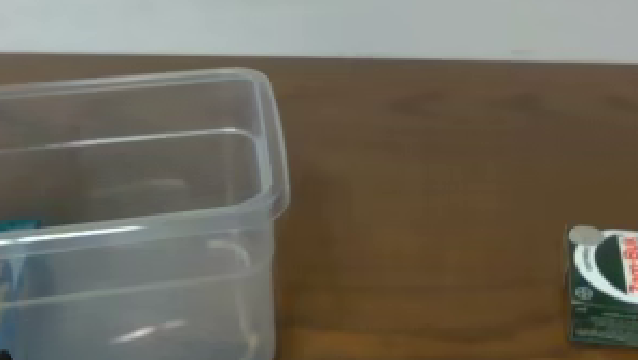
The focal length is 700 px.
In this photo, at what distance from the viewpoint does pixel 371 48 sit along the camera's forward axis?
1.956ft

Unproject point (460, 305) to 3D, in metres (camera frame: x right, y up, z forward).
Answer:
(0.071, -0.062, 0.348)

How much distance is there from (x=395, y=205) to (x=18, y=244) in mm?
231

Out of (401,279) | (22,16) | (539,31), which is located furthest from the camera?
(22,16)

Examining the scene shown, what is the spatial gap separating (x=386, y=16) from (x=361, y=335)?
324 millimetres

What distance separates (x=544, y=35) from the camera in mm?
574

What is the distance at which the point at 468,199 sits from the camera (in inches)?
16.65

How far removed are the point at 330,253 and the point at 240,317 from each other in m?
0.11

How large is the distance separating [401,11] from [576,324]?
0.34 metres

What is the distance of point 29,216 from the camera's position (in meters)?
0.34

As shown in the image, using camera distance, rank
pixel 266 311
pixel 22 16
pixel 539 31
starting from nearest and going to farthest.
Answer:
1. pixel 266 311
2. pixel 539 31
3. pixel 22 16

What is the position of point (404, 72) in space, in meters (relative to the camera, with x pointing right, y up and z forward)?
(0.072, 0.090, 0.578)

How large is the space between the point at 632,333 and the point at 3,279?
0.26 meters

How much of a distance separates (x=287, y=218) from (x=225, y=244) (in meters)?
0.15

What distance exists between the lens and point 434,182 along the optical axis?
1.445 ft

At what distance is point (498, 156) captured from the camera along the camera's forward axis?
0.47 metres

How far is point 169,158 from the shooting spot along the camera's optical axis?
335mm

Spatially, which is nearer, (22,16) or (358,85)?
(358,85)

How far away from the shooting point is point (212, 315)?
287mm

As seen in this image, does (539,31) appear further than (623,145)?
Yes

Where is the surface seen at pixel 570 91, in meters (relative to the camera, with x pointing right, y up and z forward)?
(0.199, 0.070, 0.537)

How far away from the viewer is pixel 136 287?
10.64 inches

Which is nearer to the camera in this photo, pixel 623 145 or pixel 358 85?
pixel 623 145
